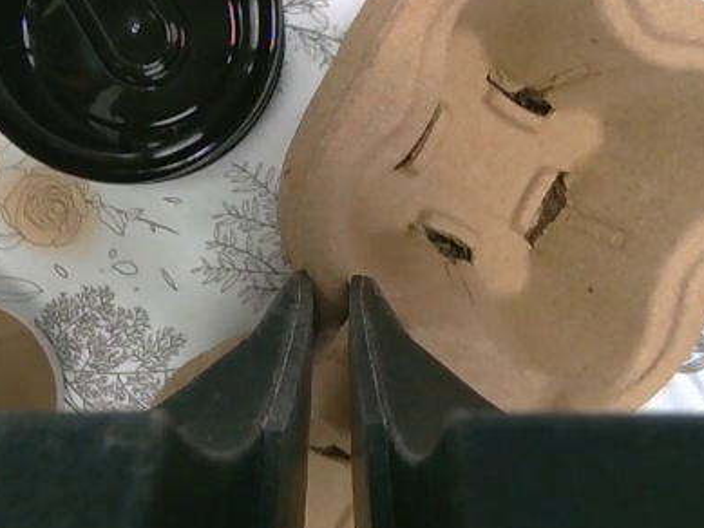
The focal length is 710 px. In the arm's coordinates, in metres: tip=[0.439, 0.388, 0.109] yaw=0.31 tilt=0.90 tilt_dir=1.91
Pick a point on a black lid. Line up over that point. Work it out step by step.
Black lid: pixel (118, 8)
Spot straight below the gripper: (332, 292)
Offset right in the image ≈ -0.066 m
Offset up in the image ≈ 0.078 m
Image right, in the arm's axes = (cos(yaw), sin(yaw)) = (cos(0.31), sin(0.31)) = (0.952, 0.305)
Image up, in the arm's axes = (-sin(yaw), cos(yaw)) = (-0.305, 0.952)
Move = offset right × image right + offset up × image up = -0.066 × (0.952, 0.305) + 0.078 × (-0.305, 0.952) = (-0.087, 0.054) m
Target = tip + move = (0.439, 0.388) + (-0.087, 0.054) = (0.352, 0.442) m
Distance to move = √((-0.087)² + 0.054²) = 0.102 m
Lined up already (within 0.02 m)? 0.102 ≥ 0.02, so no
